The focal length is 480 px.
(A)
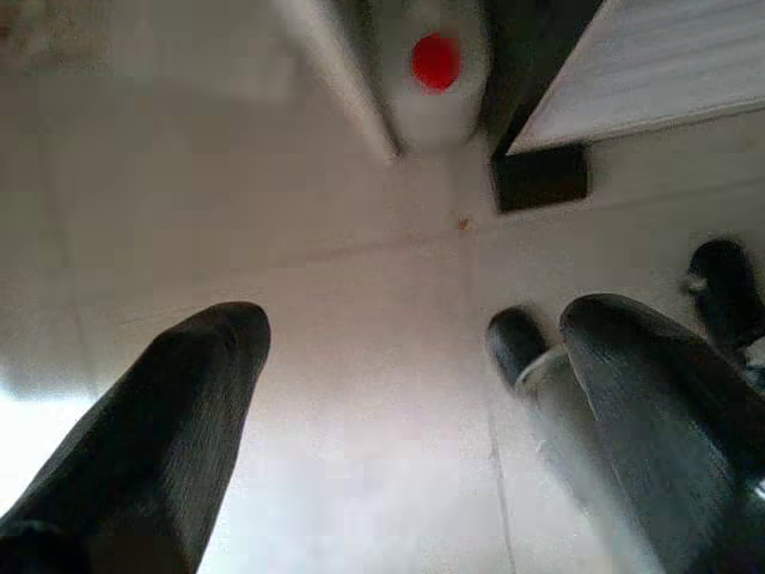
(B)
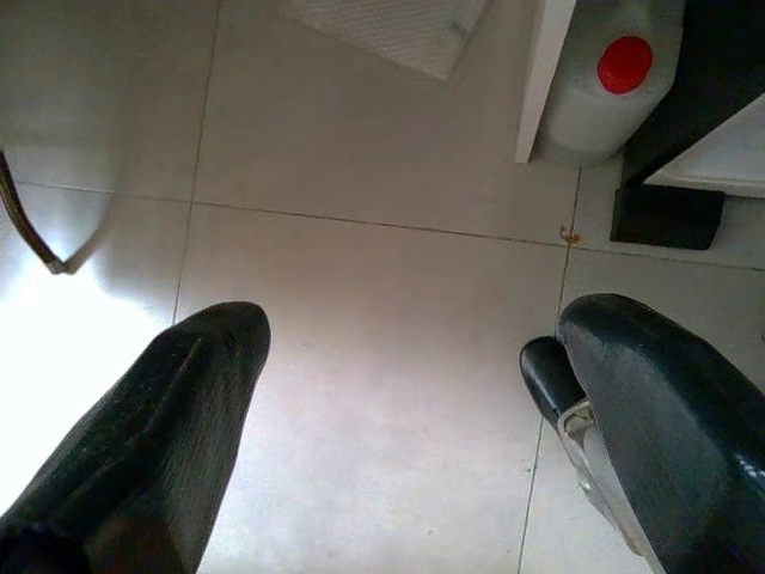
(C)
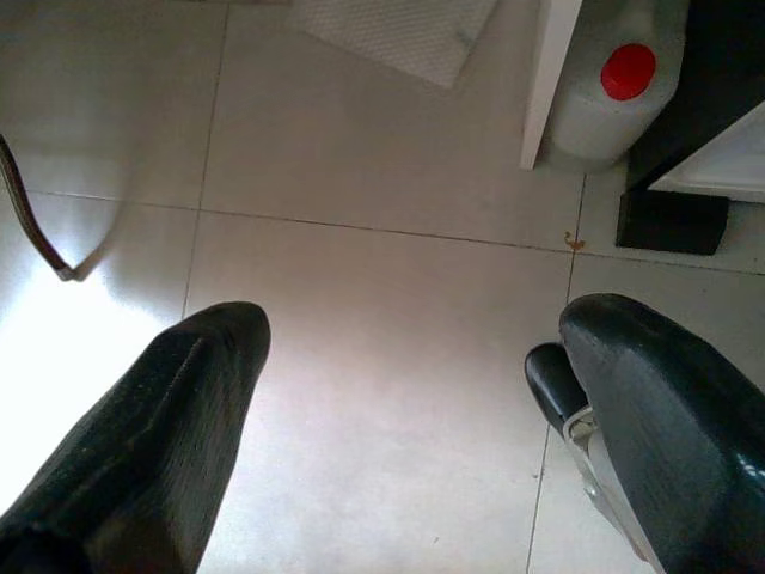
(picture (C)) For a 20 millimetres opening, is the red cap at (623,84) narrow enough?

no

